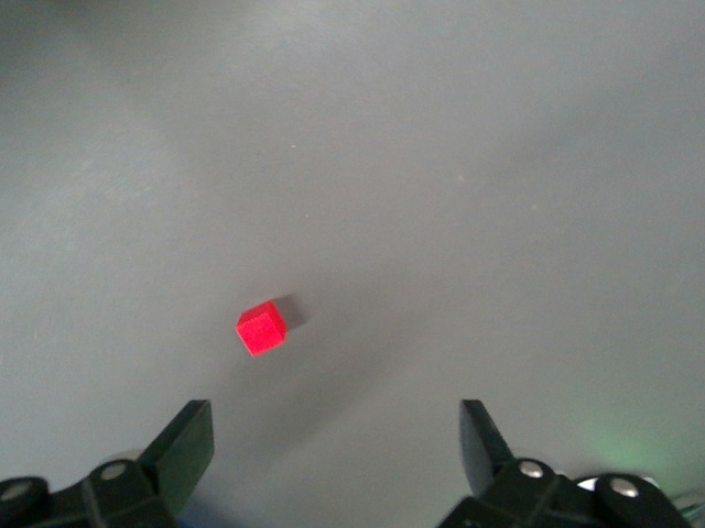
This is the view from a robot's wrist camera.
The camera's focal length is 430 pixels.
I'd like to know the distance between pixel (55, 125) and pixel (367, 492). Answer in centimeters. Round it. Answer in a sentence.
It comes to 51 cm.

Is pixel (367, 492) nearer the camera than pixel (55, 125) is?
no

Tell me the distance between pixel (389, 195) and pixel (156, 208). Answer in centimeters. Round it. Tell me briefly.
About 22 cm apart.

Pixel (156, 208) — depth in centimeters? Round it. Tell me briefly.
40 cm or so.

How far is pixel (145, 281) from me, looking through this camera in centimeters? Round it. Tell me briefly.
Roughly 42 cm.

What's the camera's distance to pixel (402, 168) in centimeters? Round it. Answer in a sentence.
It's 42 cm away.

